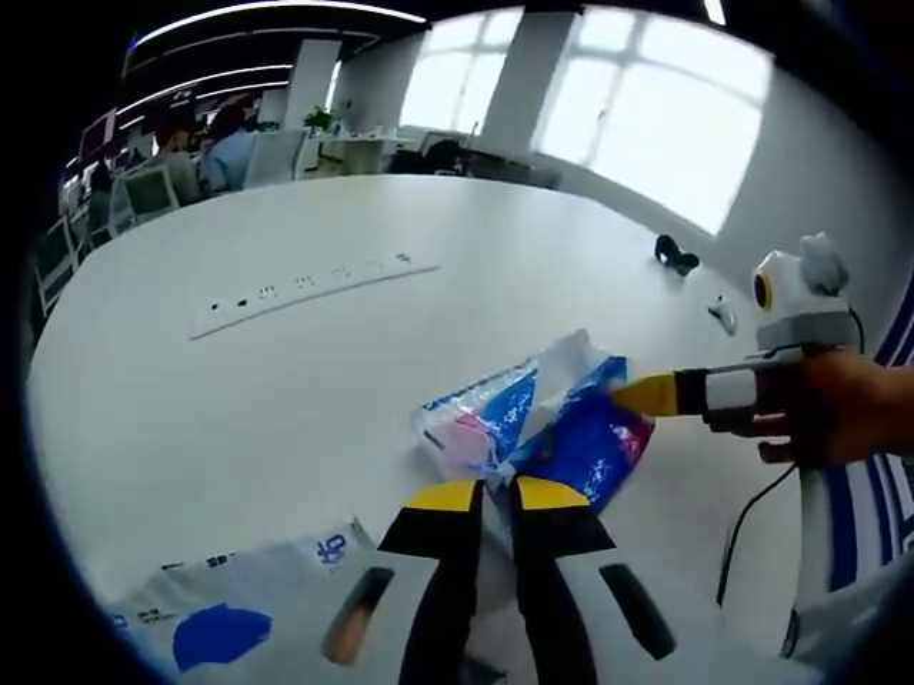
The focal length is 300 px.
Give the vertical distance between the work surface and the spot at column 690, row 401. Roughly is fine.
It's 78 mm up.
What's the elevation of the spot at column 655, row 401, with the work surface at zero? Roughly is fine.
Its height is 62 mm.
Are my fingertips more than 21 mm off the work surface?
Yes
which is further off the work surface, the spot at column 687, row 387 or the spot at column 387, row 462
It's the spot at column 687, row 387.
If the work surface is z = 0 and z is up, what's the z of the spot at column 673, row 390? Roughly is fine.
Its height is 75 mm.
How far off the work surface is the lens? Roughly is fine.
The camera is at 164 mm.
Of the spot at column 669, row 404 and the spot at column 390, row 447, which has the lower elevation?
It's the spot at column 390, row 447.
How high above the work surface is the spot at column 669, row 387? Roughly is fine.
Its height is 75 mm.
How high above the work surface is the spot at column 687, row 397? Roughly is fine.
Its height is 78 mm.
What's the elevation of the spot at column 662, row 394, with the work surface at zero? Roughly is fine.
Its height is 68 mm.
